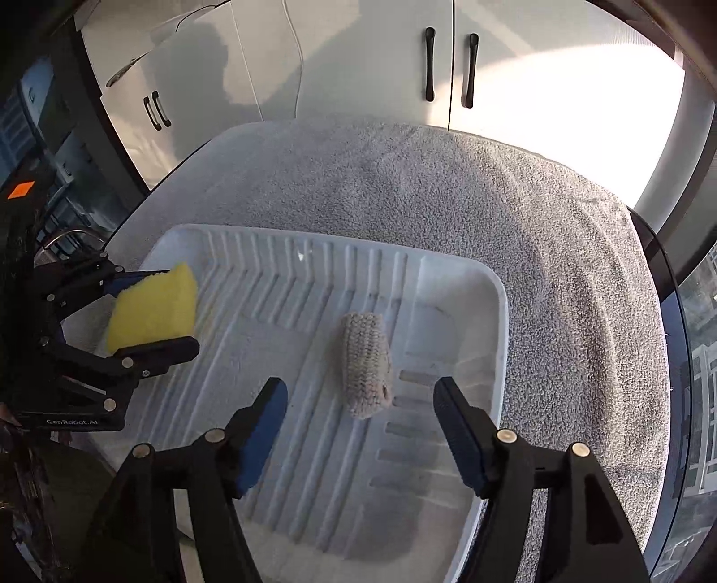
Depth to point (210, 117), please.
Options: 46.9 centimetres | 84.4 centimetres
46.9 centimetres
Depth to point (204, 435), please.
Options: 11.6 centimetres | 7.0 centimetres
7.0 centimetres
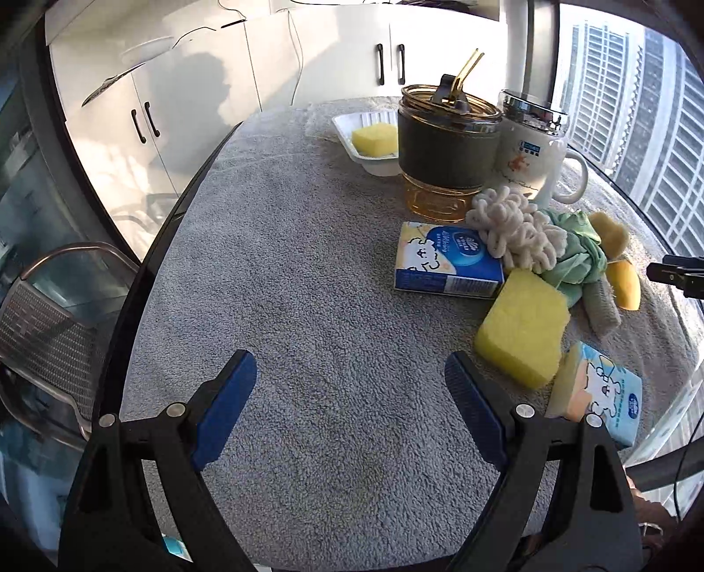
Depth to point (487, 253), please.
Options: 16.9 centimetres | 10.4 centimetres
16.9 centimetres
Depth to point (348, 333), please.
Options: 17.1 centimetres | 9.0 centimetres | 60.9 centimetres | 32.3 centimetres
17.1 centimetres
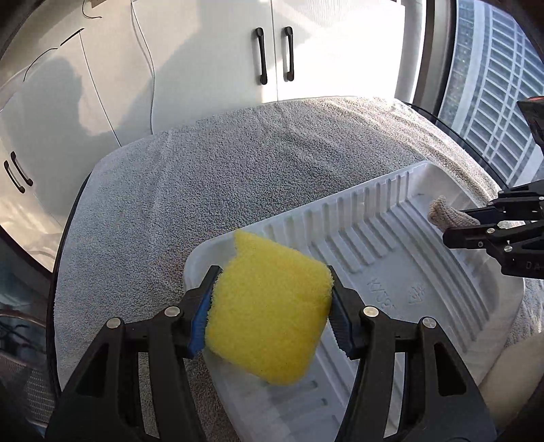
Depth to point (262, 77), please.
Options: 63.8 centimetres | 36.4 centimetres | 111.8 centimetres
36.4 centimetres
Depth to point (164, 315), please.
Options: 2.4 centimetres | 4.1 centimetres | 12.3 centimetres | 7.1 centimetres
7.1 centimetres
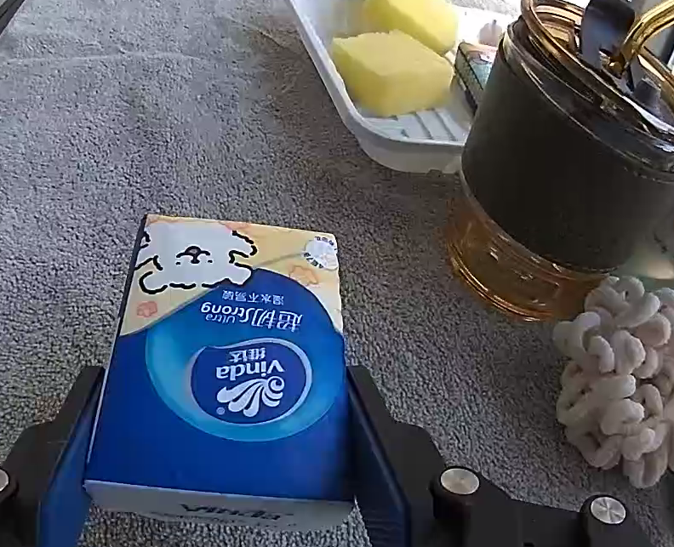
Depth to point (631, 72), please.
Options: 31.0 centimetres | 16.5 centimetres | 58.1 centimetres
16.5 centimetres
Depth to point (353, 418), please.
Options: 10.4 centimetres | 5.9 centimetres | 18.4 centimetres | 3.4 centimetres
10.4 centimetres
